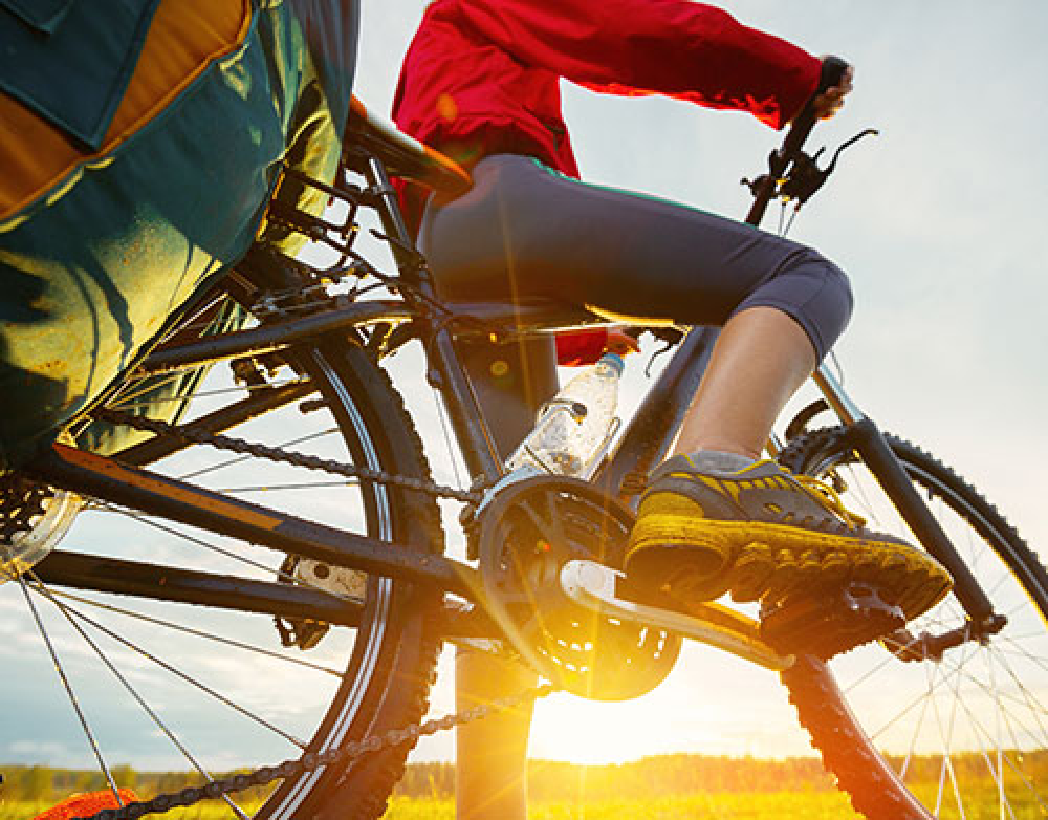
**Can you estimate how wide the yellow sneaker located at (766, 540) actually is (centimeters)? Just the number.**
9.2

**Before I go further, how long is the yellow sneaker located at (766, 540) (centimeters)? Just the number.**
21.8

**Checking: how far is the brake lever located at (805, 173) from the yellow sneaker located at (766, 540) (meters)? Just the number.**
0.581

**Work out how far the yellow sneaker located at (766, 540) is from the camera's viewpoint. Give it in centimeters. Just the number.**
57.7

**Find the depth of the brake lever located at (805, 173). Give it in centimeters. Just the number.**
99.3

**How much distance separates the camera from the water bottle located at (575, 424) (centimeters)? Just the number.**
89.1

